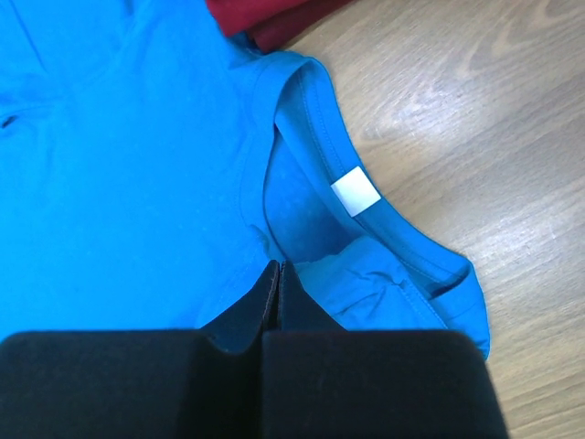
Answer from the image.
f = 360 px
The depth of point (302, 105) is 23.3 cm.
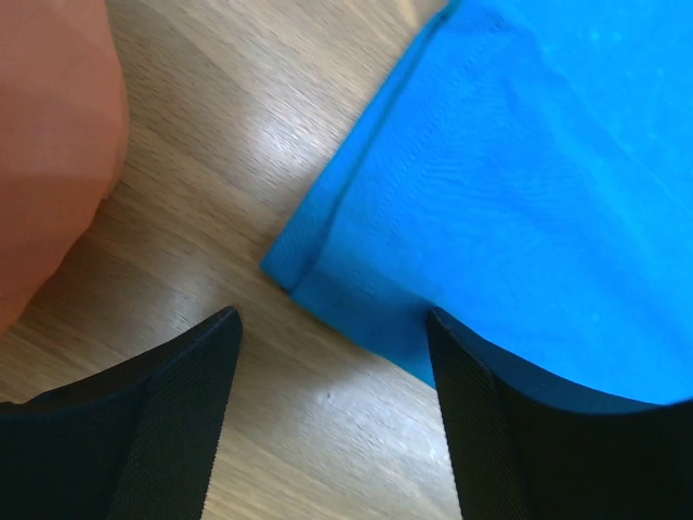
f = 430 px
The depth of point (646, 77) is 15.7 cm.
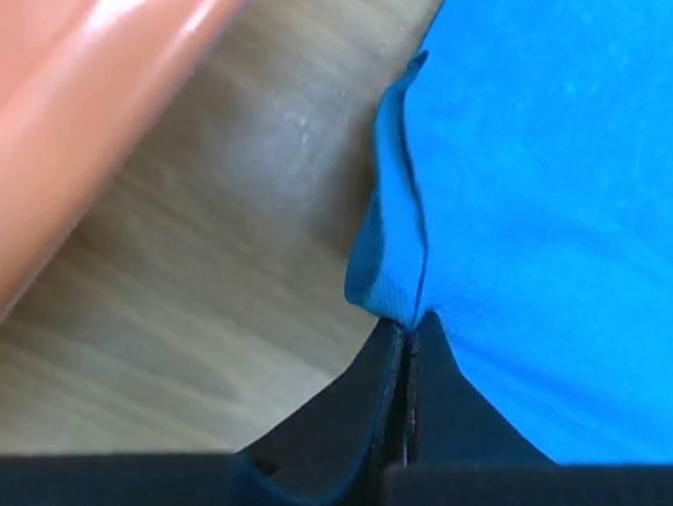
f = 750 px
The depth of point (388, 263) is 22.1 cm.
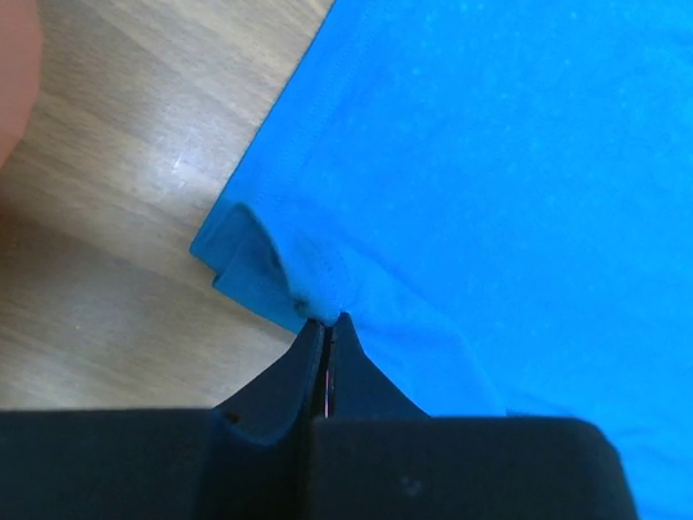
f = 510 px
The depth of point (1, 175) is 17.3 cm.
